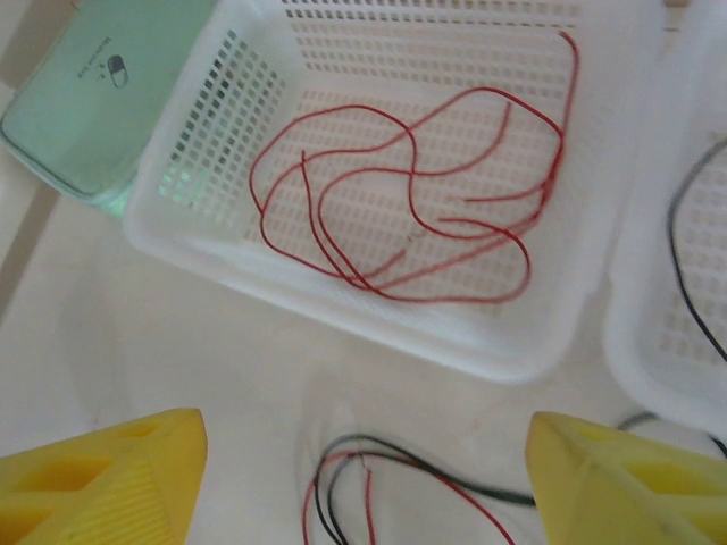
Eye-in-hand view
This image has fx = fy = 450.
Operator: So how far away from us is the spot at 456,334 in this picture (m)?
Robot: It's about 0.276 meters away.
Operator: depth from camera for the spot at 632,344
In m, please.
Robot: 0.227 meters or so.
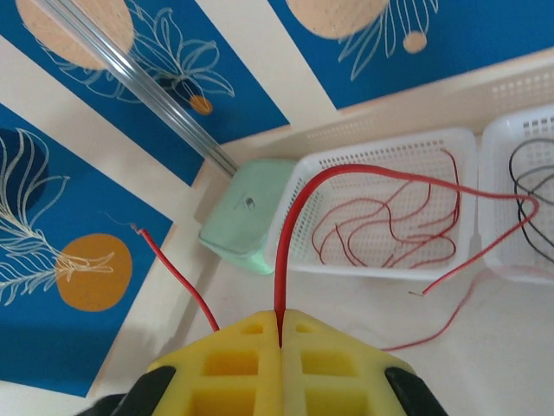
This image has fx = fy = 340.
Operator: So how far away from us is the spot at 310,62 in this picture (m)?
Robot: It's about 0.645 meters away.
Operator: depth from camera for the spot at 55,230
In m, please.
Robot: 0.659 meters or so.
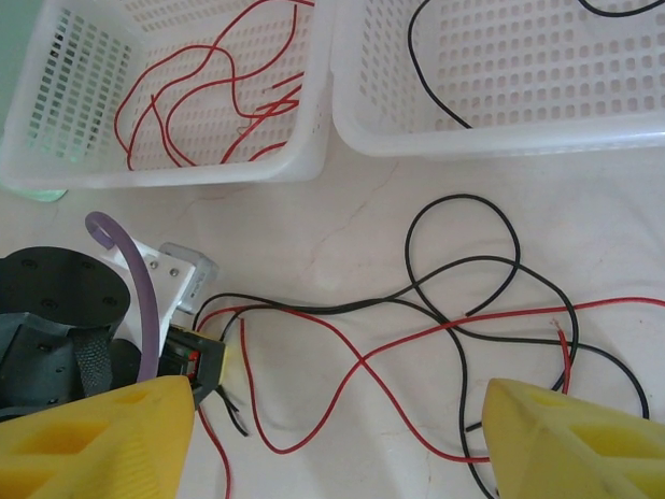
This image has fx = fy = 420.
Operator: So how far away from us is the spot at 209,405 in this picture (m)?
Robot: It's about 0.379 meters away.
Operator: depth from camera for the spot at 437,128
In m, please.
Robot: 0.344 meters or so.
